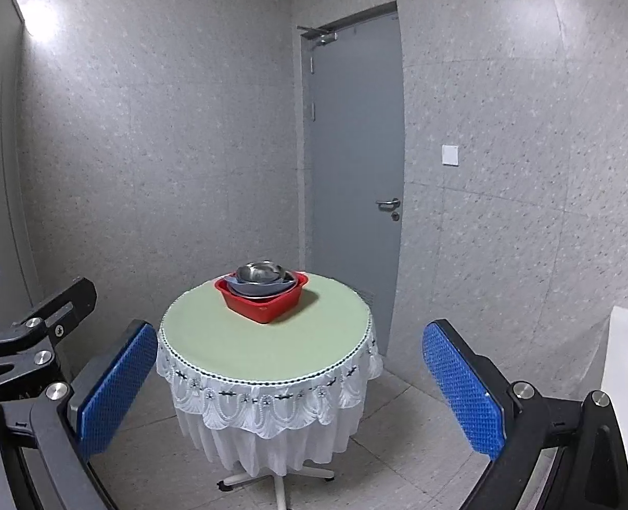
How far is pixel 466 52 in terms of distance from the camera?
1.09 meters

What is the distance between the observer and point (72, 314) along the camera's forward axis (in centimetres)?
12.0

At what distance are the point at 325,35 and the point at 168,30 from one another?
3.332 feet

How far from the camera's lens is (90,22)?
3.583 feet

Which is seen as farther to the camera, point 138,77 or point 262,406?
point 138,77

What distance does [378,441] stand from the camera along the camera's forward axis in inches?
55.95

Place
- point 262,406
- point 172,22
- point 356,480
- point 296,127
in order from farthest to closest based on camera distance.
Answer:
point 296,127
point 172,22
point 356,480
point 262,406

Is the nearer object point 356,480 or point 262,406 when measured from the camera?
point 262,406

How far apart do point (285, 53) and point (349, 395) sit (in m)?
2.14

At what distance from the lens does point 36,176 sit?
46.75 inches

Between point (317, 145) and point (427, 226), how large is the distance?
3.371 feet

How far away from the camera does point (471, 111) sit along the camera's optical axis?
1186 mm

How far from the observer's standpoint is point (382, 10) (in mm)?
1376

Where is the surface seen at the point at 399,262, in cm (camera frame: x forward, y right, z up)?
(173.4, 47.2, -4.5)

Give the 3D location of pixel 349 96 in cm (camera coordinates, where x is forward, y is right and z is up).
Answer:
(180.5, 23.5, 97.0)

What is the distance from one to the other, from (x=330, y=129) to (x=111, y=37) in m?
1.51

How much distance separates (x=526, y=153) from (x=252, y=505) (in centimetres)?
182.6

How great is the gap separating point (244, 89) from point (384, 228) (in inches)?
48.78

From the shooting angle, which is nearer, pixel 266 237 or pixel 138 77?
pixel 138 77

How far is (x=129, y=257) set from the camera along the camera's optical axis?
1.67 m

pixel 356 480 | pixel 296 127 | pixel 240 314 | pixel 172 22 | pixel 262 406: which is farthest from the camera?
pixel 296 127

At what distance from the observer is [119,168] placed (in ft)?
4.91

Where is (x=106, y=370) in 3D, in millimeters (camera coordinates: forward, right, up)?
(77, -61, -36)
